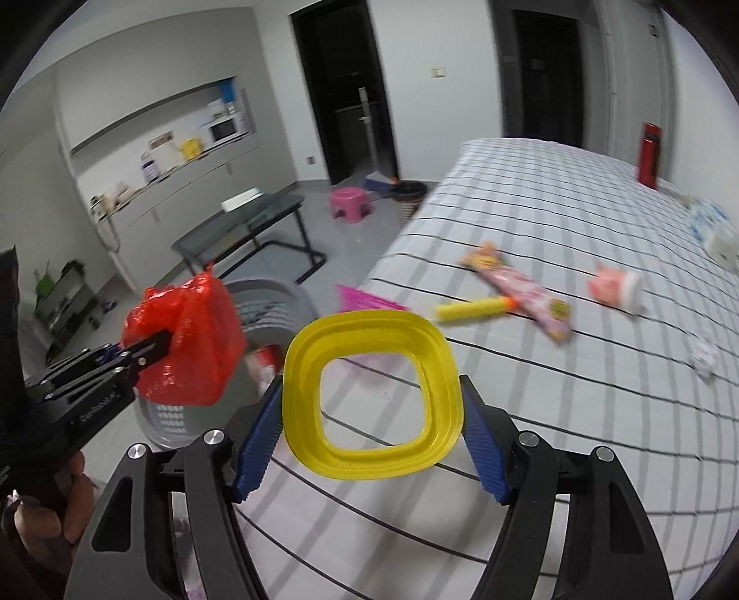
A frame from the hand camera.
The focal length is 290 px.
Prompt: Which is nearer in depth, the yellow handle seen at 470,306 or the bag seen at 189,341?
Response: The bag

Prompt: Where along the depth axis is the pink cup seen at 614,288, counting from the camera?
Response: Approx. 0.19 meters

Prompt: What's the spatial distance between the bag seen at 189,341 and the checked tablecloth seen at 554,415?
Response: Approx. 0.24 meters

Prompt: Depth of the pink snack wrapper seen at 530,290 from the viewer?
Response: Approx. 0.21 meters

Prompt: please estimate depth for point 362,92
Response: Approx. 1.64 meters

